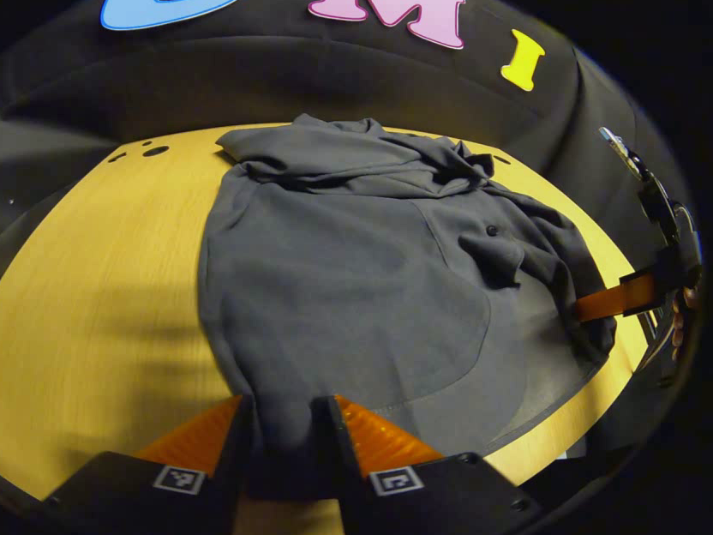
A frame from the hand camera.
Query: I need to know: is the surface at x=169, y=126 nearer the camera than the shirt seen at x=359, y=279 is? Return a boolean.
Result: False
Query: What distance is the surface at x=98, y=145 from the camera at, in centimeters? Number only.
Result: 35.4
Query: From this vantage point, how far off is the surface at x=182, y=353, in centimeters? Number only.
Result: 13.6
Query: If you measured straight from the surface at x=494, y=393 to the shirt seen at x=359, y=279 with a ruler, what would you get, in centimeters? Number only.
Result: 13.9
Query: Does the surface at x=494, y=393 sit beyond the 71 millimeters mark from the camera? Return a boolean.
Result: True
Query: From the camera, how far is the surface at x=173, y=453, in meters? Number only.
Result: 0.057
